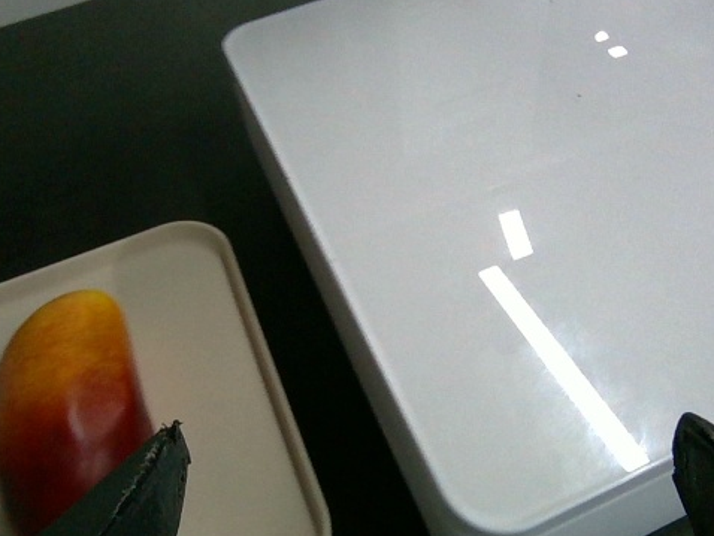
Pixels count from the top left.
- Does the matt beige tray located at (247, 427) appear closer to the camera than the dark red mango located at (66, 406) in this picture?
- no
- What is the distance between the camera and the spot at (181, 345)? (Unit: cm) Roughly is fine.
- 30 cm
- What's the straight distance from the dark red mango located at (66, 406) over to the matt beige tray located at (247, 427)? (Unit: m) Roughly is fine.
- 0.08 m
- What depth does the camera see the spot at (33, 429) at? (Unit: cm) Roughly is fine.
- 22 cm
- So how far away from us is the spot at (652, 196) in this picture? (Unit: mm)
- 223 mm
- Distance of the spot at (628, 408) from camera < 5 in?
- no
